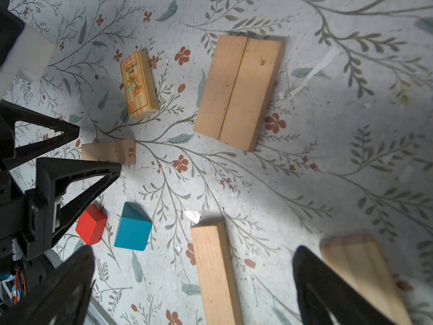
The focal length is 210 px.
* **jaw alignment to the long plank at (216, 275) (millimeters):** right 18 and down 70
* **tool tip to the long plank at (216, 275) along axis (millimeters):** 35
